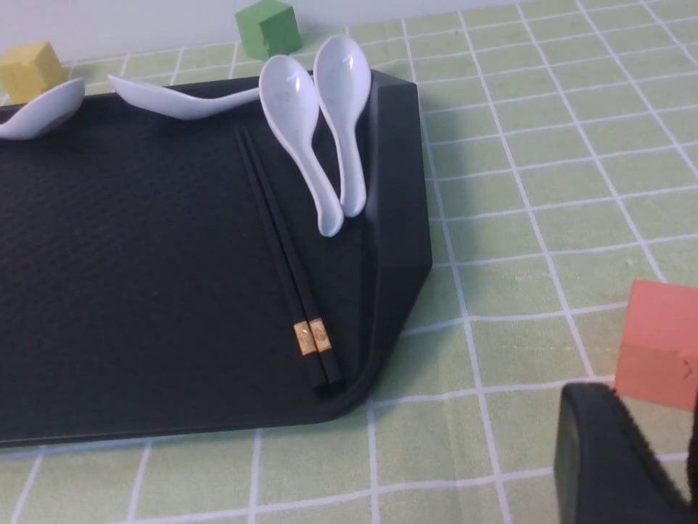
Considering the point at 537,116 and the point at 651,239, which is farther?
the point at 537,116

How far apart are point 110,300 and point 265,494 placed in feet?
0.475

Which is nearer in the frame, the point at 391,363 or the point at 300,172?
the point at 391,363

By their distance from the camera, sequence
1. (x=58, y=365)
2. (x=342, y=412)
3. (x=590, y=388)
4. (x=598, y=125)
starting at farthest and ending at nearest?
(x=598, y=125), (x=58, y=365), (x=342, y=412), (x=590, y=388)

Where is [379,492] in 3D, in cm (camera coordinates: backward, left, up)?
(-24.8, -1.1, -8.7)

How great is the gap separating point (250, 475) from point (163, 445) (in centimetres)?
4.3

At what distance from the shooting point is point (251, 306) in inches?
12.88

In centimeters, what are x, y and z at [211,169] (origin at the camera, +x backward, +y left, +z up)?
(-41.7, 8.6, 5.8)

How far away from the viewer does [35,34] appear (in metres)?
0.563

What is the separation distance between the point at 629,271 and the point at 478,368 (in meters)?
0.092

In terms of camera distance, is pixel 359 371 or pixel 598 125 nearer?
pixel 359 371

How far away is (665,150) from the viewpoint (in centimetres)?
37.2

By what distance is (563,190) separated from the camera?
1.181 feet

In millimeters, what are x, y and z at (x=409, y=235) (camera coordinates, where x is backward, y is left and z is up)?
(-314, -29, 13)

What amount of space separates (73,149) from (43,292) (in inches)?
5.51

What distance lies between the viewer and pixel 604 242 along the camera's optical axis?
0.326 m

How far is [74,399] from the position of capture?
30.1cm

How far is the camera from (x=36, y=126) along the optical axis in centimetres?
45.7

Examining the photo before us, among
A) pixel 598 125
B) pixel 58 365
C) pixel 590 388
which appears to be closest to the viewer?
pixel 590 388

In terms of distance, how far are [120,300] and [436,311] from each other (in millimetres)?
162

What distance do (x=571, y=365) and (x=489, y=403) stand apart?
0.130 feet

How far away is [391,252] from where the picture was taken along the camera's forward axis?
1.008 feet

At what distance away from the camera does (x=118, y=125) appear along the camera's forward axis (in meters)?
0.472
